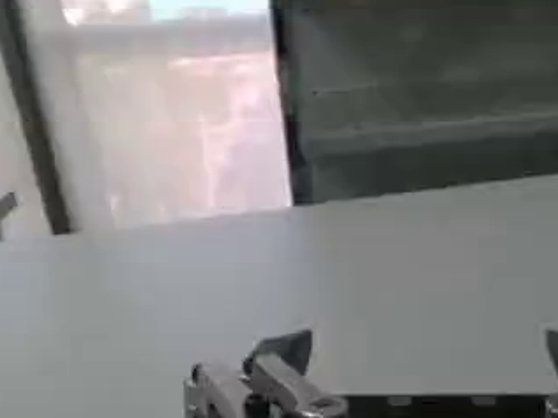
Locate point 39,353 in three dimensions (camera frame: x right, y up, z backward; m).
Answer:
(-0.155, -0.096, -0.427)

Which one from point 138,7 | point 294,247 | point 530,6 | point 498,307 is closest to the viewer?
point 498,307

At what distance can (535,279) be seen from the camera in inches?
16.24

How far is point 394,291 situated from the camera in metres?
0.429

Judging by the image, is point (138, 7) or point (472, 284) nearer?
point (472, 284)

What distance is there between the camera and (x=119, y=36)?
1697 millimetres

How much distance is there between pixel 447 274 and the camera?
1.450 feet

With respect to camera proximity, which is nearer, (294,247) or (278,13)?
(294,247)

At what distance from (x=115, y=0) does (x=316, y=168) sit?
0.709 metres

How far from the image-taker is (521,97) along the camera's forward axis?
49.91 inches

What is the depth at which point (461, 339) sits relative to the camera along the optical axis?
1.184ft

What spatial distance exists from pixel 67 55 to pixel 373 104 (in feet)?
2.916

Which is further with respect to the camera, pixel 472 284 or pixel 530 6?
pixel 530 6

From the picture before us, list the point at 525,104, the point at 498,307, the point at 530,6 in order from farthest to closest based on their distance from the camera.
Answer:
1. the point at 530,6
2. the point at 525,104
3. the point at 498,307

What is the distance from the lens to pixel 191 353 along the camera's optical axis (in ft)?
1.300

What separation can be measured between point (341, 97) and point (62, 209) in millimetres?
925

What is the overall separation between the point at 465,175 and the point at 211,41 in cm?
79.6

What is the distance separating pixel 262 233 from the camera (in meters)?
0.567

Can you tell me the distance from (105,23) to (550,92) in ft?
3.906

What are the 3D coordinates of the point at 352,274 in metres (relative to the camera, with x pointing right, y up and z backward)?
(0.059, -0.052, -0.465)

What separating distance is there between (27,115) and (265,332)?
1558 mm

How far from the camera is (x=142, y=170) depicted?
1.821 meters

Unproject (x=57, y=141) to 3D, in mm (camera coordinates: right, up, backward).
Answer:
(-617, 193, -1811)
